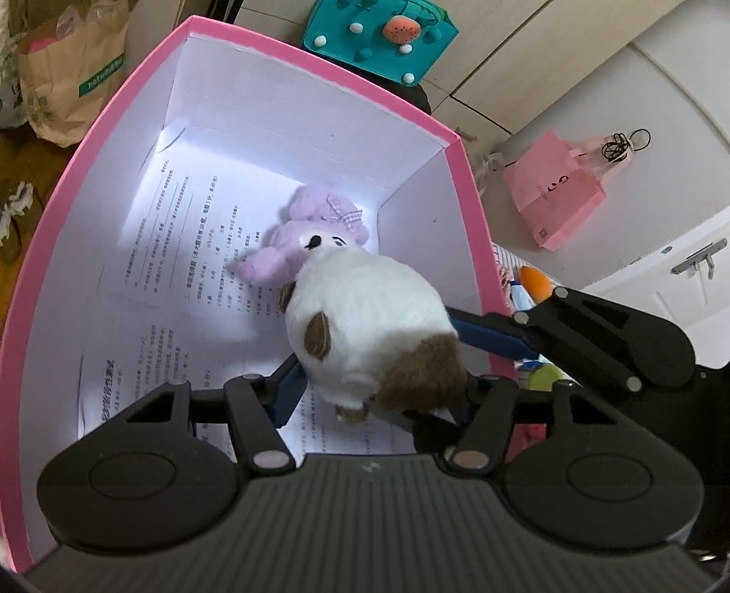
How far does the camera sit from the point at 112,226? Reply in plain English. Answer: It's roughly 14.5 centimetres from the lens.
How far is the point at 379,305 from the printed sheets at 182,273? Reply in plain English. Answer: My estimate is 13.3 centimetres.
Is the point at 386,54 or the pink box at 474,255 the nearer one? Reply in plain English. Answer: I'd say the pink box at 474,255.
